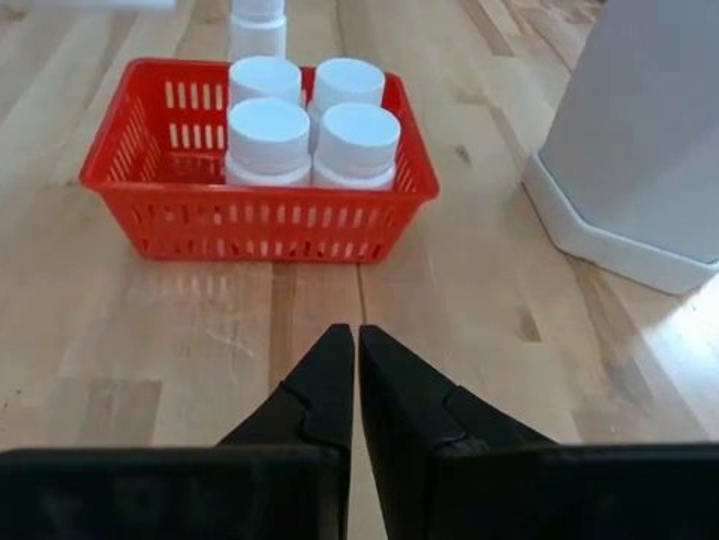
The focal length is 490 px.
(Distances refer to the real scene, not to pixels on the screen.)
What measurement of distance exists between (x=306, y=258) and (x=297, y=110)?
0.237 feet

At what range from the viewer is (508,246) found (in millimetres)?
290

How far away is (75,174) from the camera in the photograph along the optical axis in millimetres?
273

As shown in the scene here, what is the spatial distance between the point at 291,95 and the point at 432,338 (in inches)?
5.37

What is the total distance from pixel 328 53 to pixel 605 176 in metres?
0.263

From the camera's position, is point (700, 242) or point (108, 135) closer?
point (108, 135)

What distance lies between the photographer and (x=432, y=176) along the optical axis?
0.226 metres

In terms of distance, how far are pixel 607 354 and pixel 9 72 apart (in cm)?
42.8

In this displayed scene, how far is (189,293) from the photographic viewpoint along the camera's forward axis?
231 millimetres

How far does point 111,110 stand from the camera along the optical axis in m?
0.226

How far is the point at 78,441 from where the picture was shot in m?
0.176

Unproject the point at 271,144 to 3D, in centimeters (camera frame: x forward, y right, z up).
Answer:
(20.3, -3.7, 5.3)

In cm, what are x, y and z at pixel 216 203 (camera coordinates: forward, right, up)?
(20.7, -6.2, 2.9)

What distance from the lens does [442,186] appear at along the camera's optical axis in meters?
0.319

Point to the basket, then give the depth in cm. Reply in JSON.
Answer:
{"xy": [255, 225], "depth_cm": 22.1}

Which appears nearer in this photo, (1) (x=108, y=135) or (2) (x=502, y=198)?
(1) (x=108, y=135)

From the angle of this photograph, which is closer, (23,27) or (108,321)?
(108,321)

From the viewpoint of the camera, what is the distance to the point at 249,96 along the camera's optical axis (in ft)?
0.744
